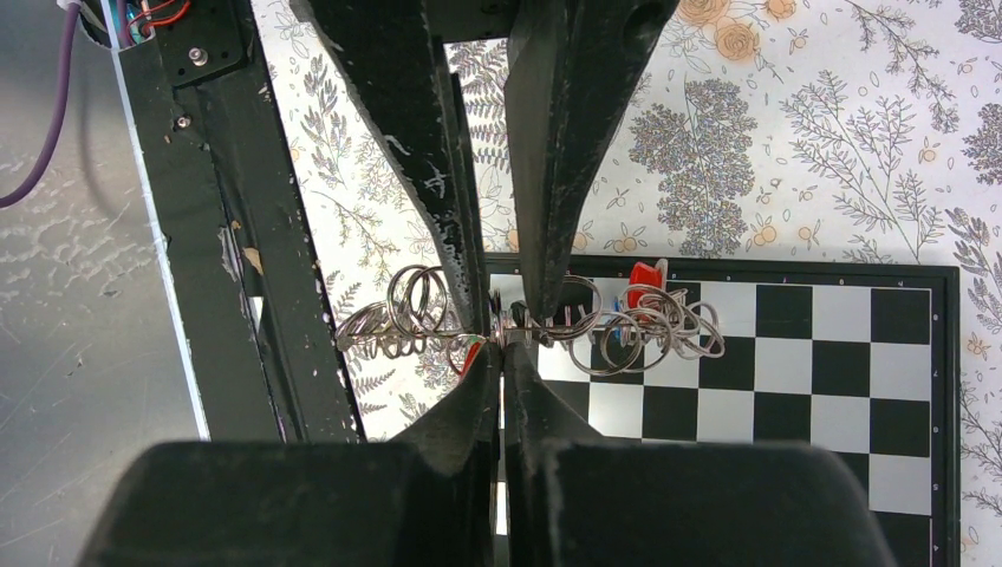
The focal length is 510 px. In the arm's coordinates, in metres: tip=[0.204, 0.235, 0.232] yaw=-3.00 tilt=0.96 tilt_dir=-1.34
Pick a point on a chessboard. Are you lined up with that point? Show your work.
Chessboard: at (833, 375)
Spot straight below the gripper: (548, 338)
Offset right in the image ≈ 0.185 m
Offset up in the image ≈ -0.024 m
Image right, in the arm's axes = (cos(yaw), sin(yaw)) = (cos(-3.00), sin(-3.00)) = (-0.990, -0.141)
Image up, in the arm's axes = (-sin(yaw), cos(yaw)) = (0.141, -0.990)
Move = offset right × image right + offset up × image up = 0.185 × (-0.990, -0.141) + (-0.024) × (0.141, -0.990) = (-0.187, -0.002) m
New position = tip + move = (0.204, 0.235) + (-0.187, -0.002) = (0.017, 0.233) m
Distance to move = √((-0.187)² + (-0.002)²) = 0.187 m
Lined up (within 0.02 m)? 0.187 ≥ 0.02, so no
